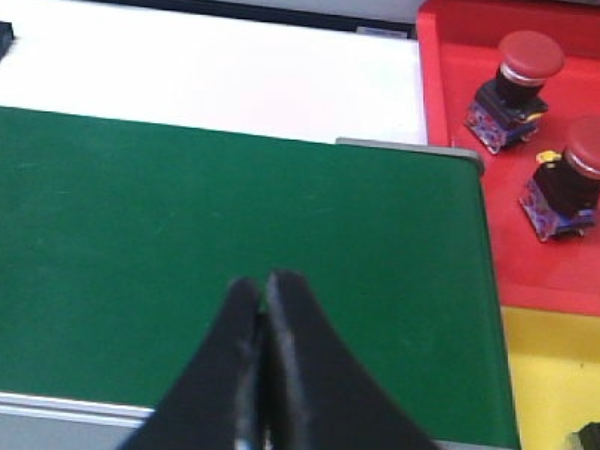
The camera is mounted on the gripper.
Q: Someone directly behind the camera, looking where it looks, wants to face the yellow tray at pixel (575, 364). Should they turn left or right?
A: Right.
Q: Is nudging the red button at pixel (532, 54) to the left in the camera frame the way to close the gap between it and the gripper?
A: Yes.
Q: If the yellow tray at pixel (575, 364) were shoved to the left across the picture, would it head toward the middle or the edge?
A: The middle.
